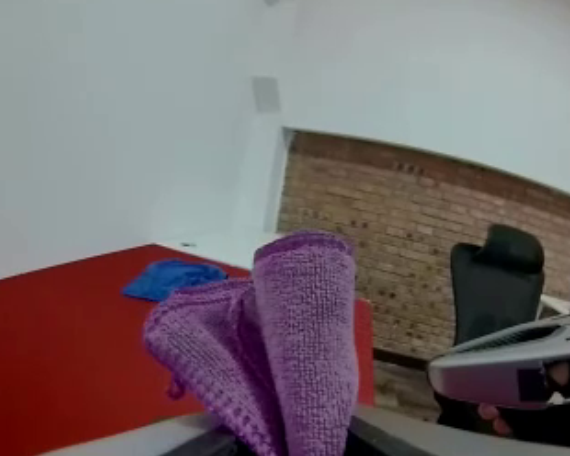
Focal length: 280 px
[request] Now determine: the surface at (57, 142) or the purple cloth at (282, 348), which is farther from the camera?
[reply] surface at (57, 142)
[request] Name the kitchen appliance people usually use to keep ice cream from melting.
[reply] A freezer
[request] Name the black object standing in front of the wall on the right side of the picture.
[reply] Office chair with headrest
[request] farther from camera: the surface at (289, 15) than the surface at (528, 311)?
[reply] yes
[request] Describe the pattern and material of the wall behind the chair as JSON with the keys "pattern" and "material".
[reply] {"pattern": "rows of staggered rectangles", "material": "brick"}
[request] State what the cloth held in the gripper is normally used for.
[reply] It is normally used for wiping and cleaning surfaces.
